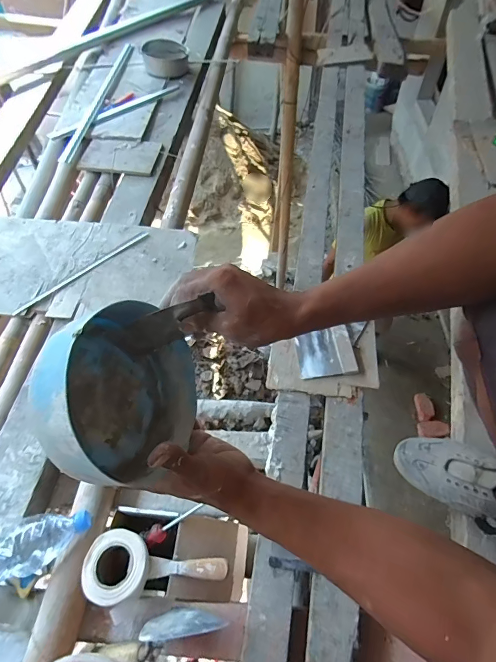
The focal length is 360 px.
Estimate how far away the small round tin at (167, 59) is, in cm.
152.1
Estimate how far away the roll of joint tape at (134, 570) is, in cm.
61.2
